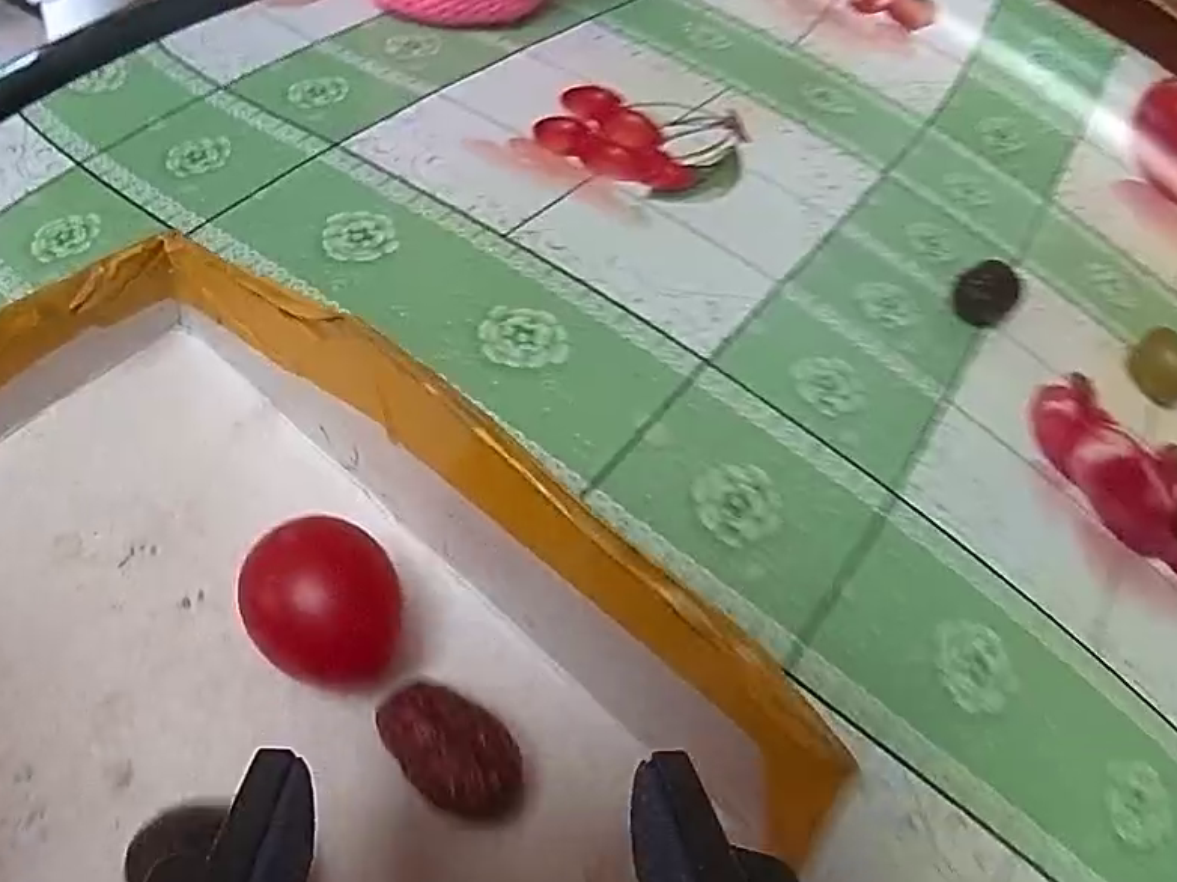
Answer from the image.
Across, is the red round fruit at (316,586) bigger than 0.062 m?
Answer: nope
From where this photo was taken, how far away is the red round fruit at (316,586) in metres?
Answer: 0.157 m
